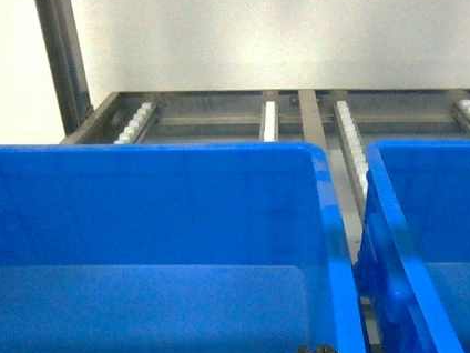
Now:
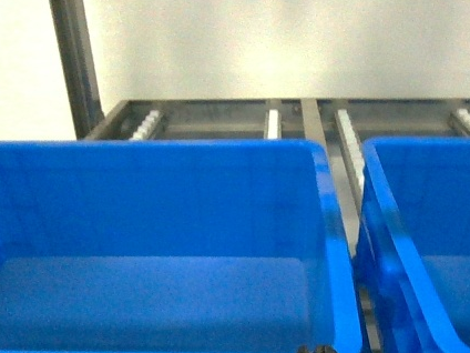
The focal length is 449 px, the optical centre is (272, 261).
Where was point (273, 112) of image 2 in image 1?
[270, 104]
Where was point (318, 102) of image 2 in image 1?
[316, 93]
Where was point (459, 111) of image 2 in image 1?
[462, 102]
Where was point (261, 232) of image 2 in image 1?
[258, 239]
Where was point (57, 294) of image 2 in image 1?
[43, 307]
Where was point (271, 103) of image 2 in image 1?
[267, 95]
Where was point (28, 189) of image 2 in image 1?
[9, 196]
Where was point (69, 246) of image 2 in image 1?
[55, 255]
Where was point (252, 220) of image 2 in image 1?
[248, 227]
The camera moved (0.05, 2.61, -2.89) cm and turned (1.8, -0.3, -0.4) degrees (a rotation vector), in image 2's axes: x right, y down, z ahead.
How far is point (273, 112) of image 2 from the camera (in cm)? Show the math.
Same point in image 1: (270, 104)
Lens distortion: small
With the camera's turn undone = (270, 104) rotated by (-1.8, 0.3, 0.4) degrees = (273, 120)
Disparity in y = 120 - 112 = 8 px, too small to triangulate
Estimated depth ≈ 105.8 cm
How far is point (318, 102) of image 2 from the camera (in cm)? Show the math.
Same point in image 1: (316, 93)
Lens distortion: small
With the camera's turn undone = (316, 93) rotated by (-1.8, 0.3, 0.4) degrees = (319, 109)
Disparity in y = 109 - 102 = 7 px, too small to triangulate
Estimated depth ≈ 108.8 cm
